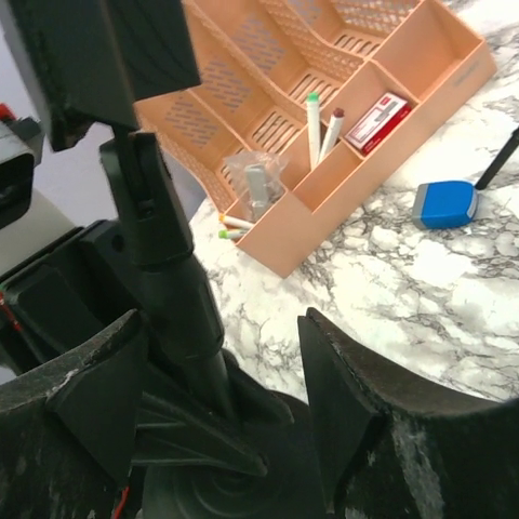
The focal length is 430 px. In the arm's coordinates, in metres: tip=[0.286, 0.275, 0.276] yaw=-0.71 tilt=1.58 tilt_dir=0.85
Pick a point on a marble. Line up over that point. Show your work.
Marble: pixel (475, 305)
Spot straight below the gripper: (222, 318)
Gap right in the image ≈ 0.045 m
Gap up in the image ≈ 0.118 m
Image right, in the arm's axes = (cos(yaw), sin(yaw)) = (cos(-0.71), sin(-0.71)) = (0.758, -0.652)
Image up, in the arm's axes = (-sin(yaw), cos(yaw)) = (0.652, 0.758)
Move = gap right × image right + gap up × image up = 0.045 × (0.758, -0.652) + 0.118 × (0.652, 0.758) = (0.111, 0.060) m
Goal = tip + move = (0.286, 0.275) + (0.111, 0.060) = (0.397, 0.335) m
Distance to move = √(0.111² + 0.060²) = 0.126 m
Lined up before moving (within 0.02 m)? 0.126 ≥ 0.02, so no
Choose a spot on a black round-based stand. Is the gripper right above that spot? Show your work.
Black round-based stand: pixel (178, 492)
Spot straight below the gripper: (222, 318)
Gap right in the image ≈ -0.092 m
Gap up in the image ≈ -0.031 m
Image right, in the arm's axes = (cos(yaw), sin(yaw)) = (cos(-0.71), sin(-0.71)) = (0.758, -0.652)
Image up, in the arm's axes = (-sin(yaw), cos(yaw)) = (0.652, 0.758)
Move = gap right × image right + gap up × image up = -0.092 × (0.758, -0.652) + (-0.031) × (0.652, 0.758) = (-0.090, 0.036) m
Goal = tip + move = (0.286, 0.275) + (-0.090, 0.036) = (0.196, 0.311) m
Distance to move = √((-0.090)² + 0.036²) = 0.097 m
Lined up (within 0.02 m)? 0.097 ≥ 0.02, so no
